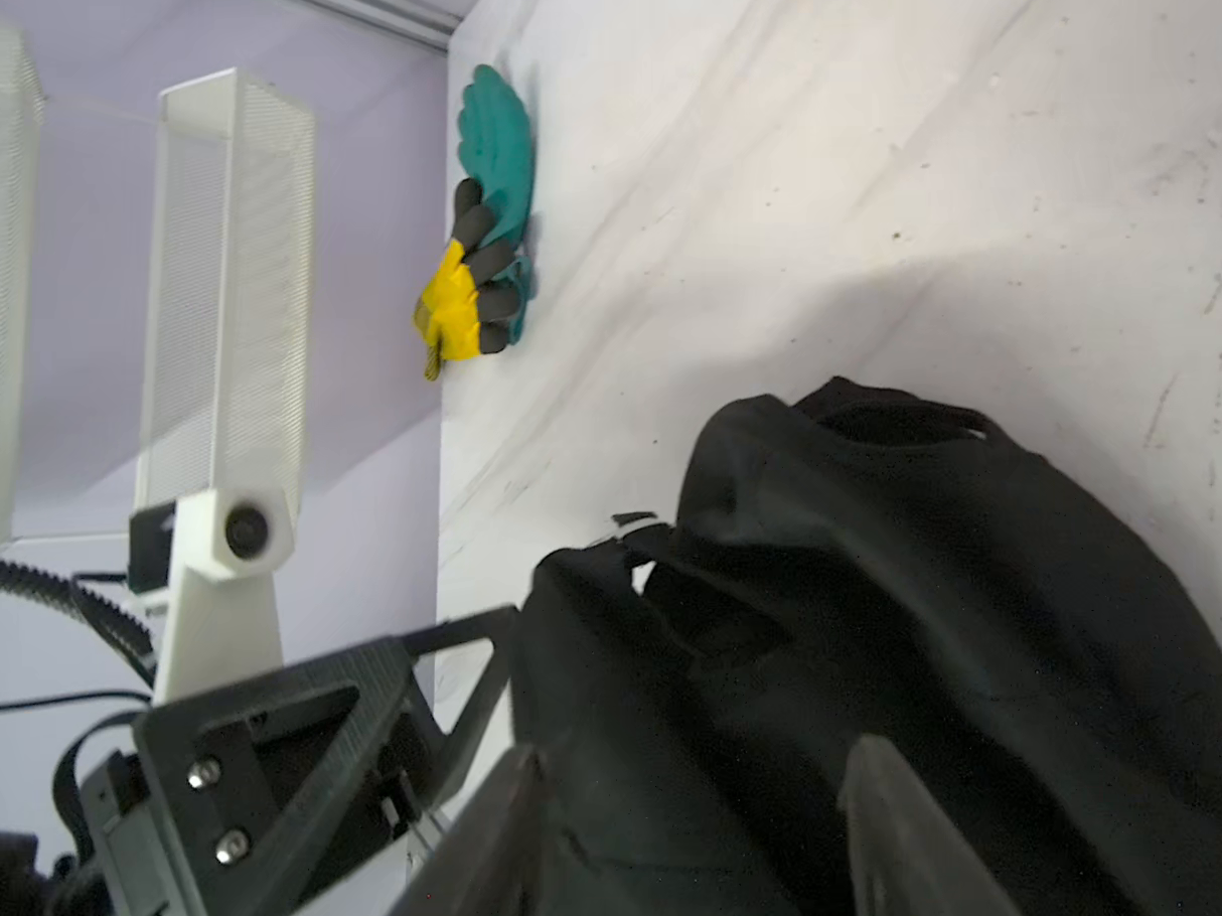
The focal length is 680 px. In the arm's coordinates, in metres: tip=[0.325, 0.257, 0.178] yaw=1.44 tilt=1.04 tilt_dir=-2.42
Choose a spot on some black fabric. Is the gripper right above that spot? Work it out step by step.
Black fabric: at (937, 640)
Going straight down, the gripper lands at: (1068, 666)
Offset right in the picture ≈ -0.023 m
Offset up in the picture ≈ 0.004 m
Picture right, in the arm's axes = (cos(yaw), sin(yaw)) = (cos(1.44), sin(1.44)) = (0.130, 0.991)
Picture up, in the arm's axes = (-sin(yaw), cos(yaw)) = (-0.991, 0.130)
Move = offset right × picture right + offset up × picture up = -0.023 × (0.130, 0.991) + 0.004 × (-0.991, 0.130) = (-0.007, -0.022) m
New position = tip + move = (0.325, 0.257) + (-0.007, -0.022) = (0.318, 0.235) m
Length of the move = √((-0.007)² + (-0.022)²) = 0.023 m
Lined up (within 0.02 m)? 0.023 ≥ 0.02, so no
